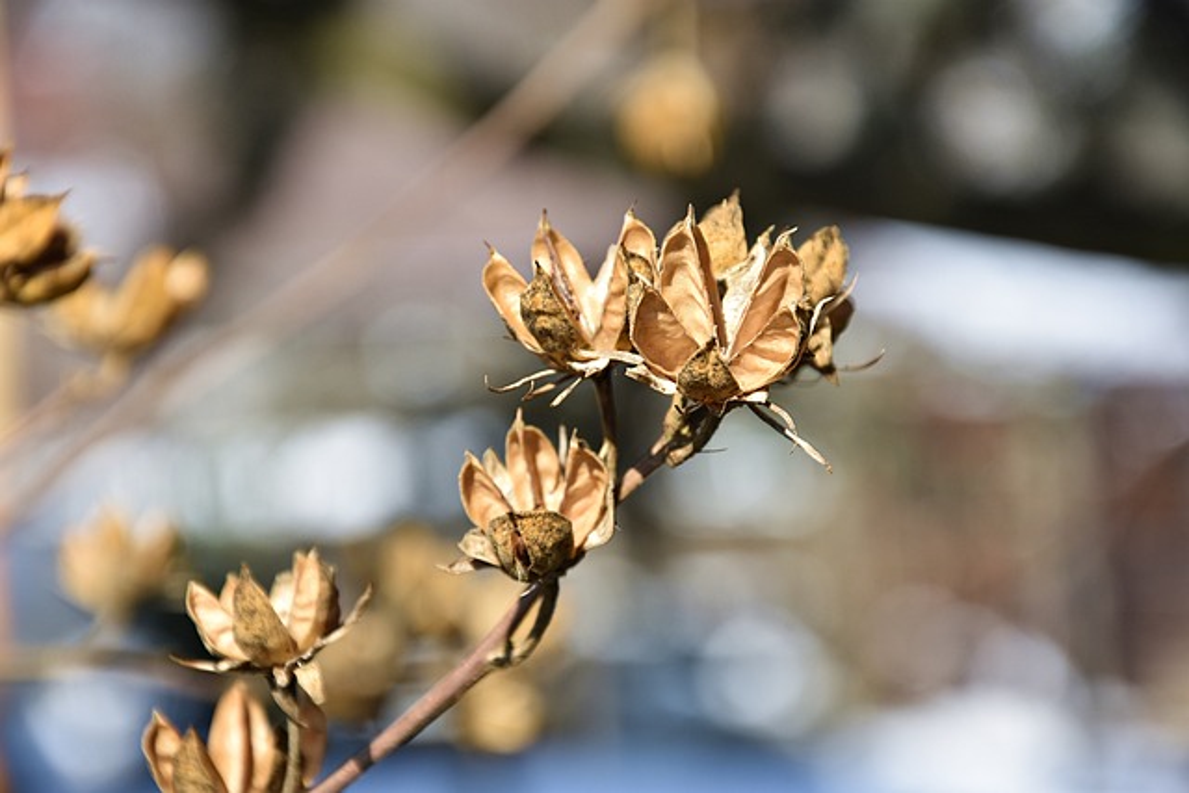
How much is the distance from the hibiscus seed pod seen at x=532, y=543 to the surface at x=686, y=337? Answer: 3.6 centimetres
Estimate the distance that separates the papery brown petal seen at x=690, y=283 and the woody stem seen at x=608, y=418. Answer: 2.8 centimetres
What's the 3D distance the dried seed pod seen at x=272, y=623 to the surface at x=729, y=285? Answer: 8.3 centimetres
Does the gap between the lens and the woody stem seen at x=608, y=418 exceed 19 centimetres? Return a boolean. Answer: true
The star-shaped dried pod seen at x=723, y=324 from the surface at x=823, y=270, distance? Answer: 2.4 centimetres
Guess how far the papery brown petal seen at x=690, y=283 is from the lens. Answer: 34.2 centimetres
